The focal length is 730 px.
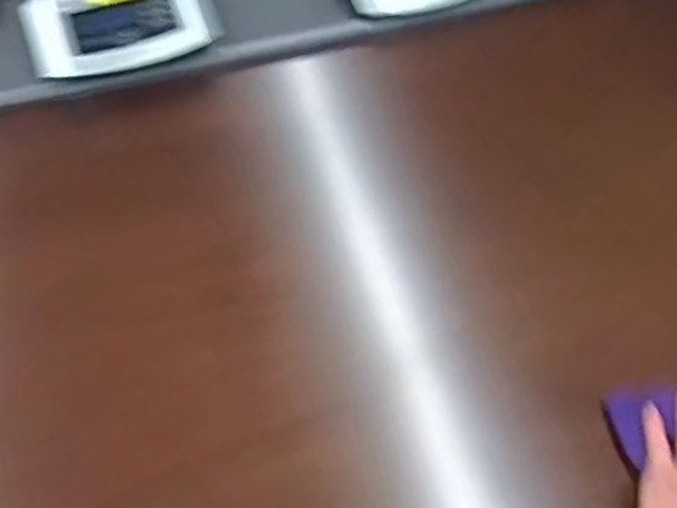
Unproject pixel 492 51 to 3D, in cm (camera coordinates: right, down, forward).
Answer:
(23.3, -30.7, 111.4)

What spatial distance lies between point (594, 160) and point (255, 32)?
0.53 meters

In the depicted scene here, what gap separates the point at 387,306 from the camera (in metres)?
2.79

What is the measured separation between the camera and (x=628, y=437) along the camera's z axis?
0.62m

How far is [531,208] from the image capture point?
4.038ft

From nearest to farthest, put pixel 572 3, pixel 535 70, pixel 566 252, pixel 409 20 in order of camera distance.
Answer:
pixel 409 20 < pixel 572 3 < pixel 535 70 < pixel 566 252

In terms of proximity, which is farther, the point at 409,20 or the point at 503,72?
the point at 503,72

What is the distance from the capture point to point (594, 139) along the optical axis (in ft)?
3.51

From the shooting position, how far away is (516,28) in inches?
41.65

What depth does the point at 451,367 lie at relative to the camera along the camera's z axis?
2.64 metres

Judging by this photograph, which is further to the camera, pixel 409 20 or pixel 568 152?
pixel 568 152

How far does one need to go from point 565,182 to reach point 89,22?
73.5 centimetres

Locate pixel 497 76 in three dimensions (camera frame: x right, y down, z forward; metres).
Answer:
(0.244, -0.275, 1.134)

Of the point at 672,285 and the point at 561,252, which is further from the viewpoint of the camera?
the point at 561,252

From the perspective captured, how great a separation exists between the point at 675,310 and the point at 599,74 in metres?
0.38

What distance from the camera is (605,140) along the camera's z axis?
1.05 m

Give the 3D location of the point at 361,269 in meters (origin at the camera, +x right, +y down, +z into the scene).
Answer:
(0.084, 0.058, 2.800)

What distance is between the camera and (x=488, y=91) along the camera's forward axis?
1162mm

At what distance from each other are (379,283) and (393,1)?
1.98 meters

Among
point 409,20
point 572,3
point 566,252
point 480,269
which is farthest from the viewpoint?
point 480,269

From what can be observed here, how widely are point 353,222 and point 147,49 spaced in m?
1.99

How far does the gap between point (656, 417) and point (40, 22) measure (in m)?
0.71

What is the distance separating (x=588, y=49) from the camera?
3.201 ft
